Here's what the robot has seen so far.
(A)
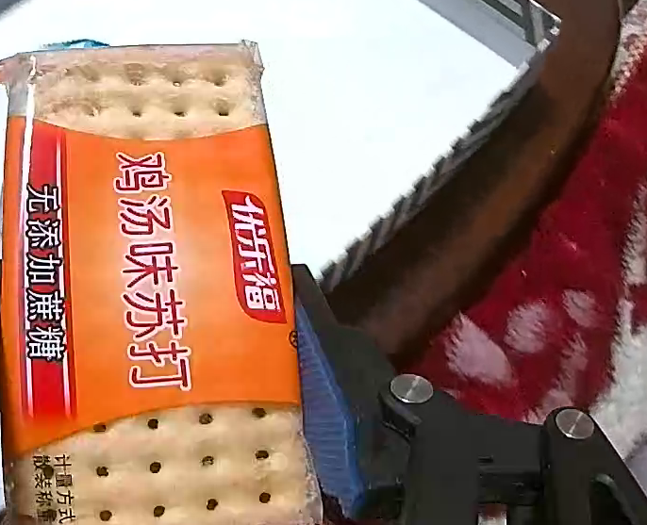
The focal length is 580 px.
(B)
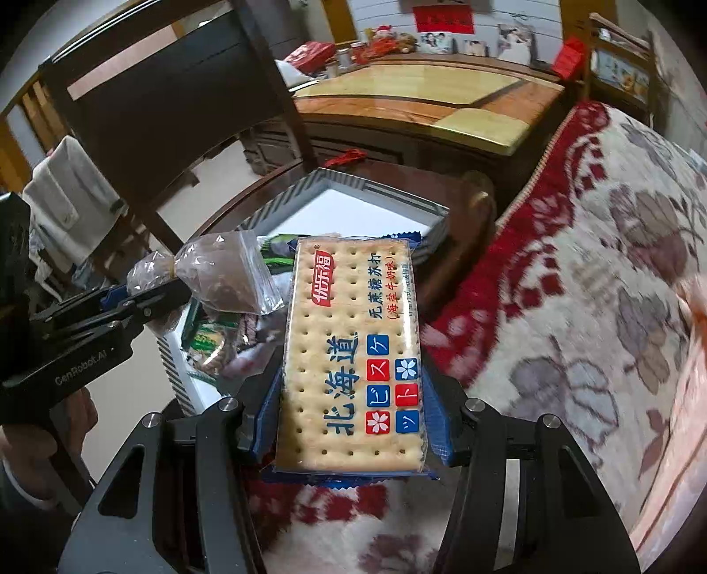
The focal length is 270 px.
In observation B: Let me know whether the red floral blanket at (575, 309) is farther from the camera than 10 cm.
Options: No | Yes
Yes
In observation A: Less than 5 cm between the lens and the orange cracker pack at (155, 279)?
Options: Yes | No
No
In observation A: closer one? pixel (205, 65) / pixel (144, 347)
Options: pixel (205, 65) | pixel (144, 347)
pixel (144, 347)
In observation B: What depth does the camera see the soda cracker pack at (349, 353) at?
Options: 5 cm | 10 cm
10 cm
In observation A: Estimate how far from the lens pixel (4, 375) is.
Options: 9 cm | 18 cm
9 cm
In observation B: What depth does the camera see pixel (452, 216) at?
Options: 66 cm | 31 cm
31 cm
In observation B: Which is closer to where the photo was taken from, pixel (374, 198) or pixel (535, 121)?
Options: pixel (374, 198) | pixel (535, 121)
pixel (374, 198)
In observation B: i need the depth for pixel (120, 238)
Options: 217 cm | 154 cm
154 cm
